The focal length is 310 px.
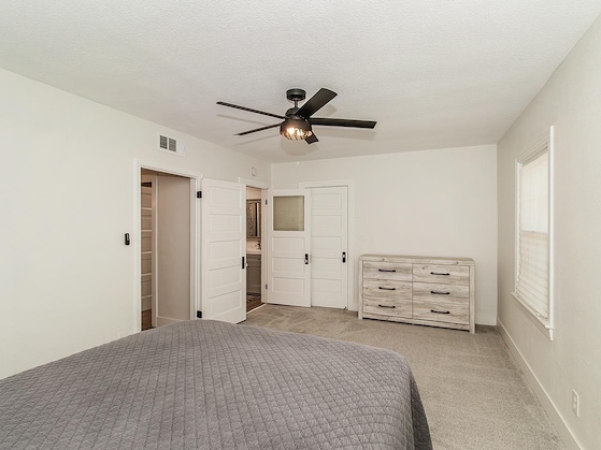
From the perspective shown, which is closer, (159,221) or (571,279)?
(571,279)

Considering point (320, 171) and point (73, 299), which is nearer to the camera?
point (73, 299)

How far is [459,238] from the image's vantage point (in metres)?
4.57

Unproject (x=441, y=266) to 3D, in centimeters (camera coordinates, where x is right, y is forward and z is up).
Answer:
(196, 422, -58)

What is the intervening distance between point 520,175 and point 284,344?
300 centimetres

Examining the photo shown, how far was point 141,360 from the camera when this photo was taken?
1.70 meters

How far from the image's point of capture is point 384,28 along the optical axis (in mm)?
1740

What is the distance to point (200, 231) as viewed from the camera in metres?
4.09

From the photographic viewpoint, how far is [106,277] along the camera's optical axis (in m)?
2.96

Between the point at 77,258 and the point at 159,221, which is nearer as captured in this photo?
the point at 77,258

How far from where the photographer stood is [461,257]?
453 centimetres

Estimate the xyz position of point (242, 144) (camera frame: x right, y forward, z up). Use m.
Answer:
(-0.81, 4.33, 1.13)

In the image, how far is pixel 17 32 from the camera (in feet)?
6.00

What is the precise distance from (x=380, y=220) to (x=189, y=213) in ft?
9.61

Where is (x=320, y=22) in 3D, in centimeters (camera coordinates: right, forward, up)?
(11, 169, 112)

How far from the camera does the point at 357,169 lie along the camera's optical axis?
516cm

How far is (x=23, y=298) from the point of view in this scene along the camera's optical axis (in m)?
2.36

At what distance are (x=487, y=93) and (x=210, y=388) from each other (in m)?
3.03

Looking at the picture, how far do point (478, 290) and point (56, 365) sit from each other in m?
4.83

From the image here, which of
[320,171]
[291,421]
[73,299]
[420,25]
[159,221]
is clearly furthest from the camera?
[320,171]

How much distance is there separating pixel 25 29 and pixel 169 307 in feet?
11.5

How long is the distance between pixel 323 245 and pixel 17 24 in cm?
442

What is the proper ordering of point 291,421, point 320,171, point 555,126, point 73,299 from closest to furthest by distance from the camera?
point 291,421
point 555,126
point 73,299
point 320,171
